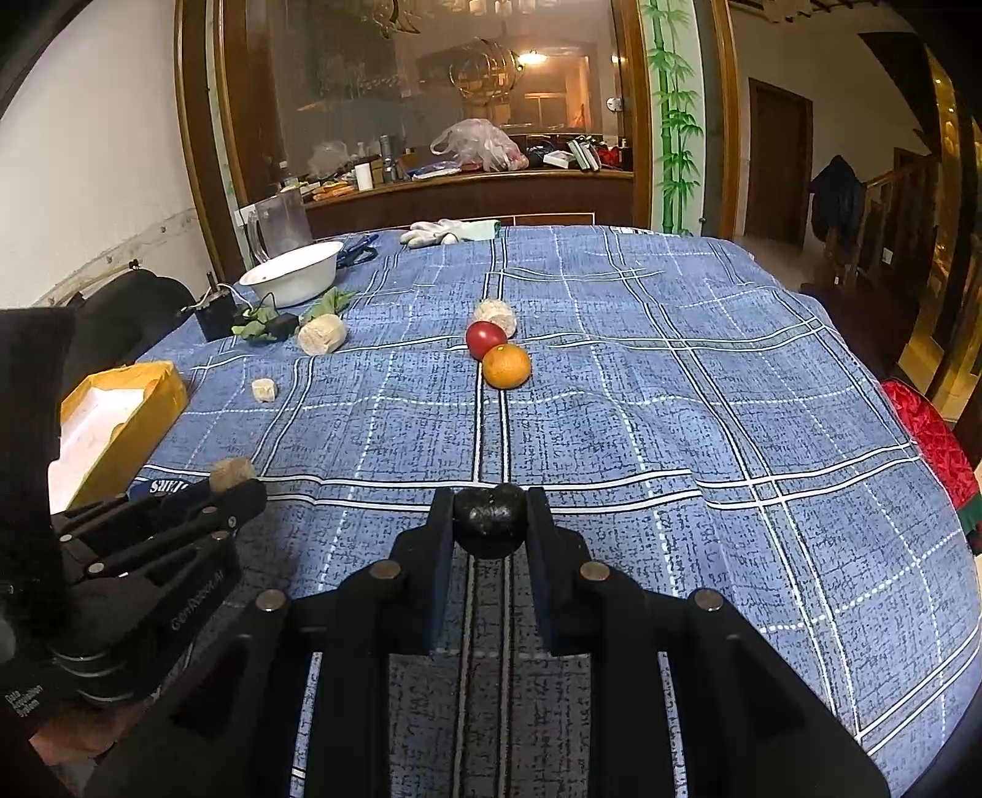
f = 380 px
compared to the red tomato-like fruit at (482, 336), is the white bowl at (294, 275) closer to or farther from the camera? Farther.
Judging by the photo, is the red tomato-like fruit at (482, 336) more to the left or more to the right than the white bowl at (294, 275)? Right.
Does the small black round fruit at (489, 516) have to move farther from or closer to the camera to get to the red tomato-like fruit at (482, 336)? Farther.
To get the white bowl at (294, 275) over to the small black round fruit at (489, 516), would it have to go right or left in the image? Right.
